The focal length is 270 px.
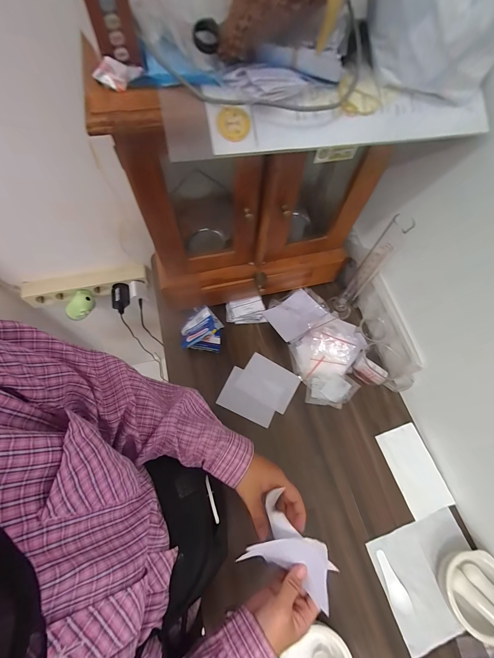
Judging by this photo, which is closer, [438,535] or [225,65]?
[225,65]

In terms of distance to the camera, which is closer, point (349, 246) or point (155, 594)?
point (155, 594)

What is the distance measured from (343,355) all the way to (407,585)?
372 millimetres

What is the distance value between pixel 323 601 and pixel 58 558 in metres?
0.282

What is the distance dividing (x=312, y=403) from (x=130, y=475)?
0.369 meters

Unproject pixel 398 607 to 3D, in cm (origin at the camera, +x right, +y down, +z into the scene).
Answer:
(22.5, 41.3, 40.0)

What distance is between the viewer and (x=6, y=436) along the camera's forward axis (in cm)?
17.0

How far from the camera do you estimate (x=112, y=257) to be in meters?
0.702

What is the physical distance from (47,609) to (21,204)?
25.48 inches

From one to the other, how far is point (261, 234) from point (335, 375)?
31.3cm

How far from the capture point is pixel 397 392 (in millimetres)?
539

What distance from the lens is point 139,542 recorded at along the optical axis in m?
0.231

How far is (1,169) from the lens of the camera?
18.12 inches

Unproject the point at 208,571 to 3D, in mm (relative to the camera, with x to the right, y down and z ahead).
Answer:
(-46, 291, 324)

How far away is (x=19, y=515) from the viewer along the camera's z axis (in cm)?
17.2

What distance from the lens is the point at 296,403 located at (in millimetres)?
542

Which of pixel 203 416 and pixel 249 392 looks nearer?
pixel 203 416

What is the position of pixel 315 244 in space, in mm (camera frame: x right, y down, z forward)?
(131, -162, 515)

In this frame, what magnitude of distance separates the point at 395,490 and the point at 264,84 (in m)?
0.611

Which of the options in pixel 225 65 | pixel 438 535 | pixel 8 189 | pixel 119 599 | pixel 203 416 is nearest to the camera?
pixel 119 599

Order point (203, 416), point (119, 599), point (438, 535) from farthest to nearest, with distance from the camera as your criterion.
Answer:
point (438, 535) > point (203, 416) > point (119, 599)

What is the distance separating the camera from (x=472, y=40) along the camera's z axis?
0.225 meters

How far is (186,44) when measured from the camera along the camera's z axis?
24.4cm
